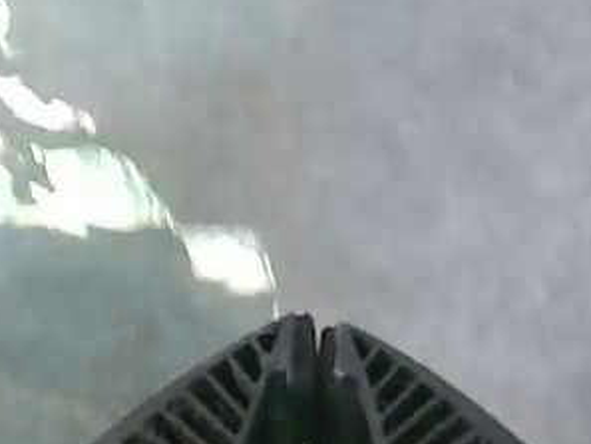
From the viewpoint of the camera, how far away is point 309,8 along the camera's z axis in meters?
0.303

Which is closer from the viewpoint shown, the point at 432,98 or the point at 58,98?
the point at 432,98

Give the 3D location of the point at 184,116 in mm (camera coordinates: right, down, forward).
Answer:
(-35, -34, 290)

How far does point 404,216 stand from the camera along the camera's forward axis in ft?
0.826

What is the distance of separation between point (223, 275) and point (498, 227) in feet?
0.253

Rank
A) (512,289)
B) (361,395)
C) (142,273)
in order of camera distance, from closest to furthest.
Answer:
(361,395) < (512,289) < (142,273)

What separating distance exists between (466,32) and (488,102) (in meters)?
0.030

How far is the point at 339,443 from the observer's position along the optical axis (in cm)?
12.2

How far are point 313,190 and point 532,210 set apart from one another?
0.063 meters

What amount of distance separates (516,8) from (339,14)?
58 millimetres

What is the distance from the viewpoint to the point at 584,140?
0.823 feet

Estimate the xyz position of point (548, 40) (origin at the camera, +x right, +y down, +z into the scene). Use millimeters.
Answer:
(78, -56, 272)

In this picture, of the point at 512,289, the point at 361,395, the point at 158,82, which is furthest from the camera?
the point at 158,82

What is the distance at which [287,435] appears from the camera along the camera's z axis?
0.121 m

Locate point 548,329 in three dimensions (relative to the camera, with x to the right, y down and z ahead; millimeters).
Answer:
(63, 27, 225)

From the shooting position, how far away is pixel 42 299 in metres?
0.266

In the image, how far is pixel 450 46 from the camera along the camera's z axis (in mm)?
280

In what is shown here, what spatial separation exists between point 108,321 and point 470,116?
0.119 m

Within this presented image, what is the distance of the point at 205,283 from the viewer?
0.256 meters

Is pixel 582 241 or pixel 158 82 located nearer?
pixel 582 241

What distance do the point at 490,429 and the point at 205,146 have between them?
0.191m

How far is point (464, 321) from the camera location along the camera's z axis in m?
0.231
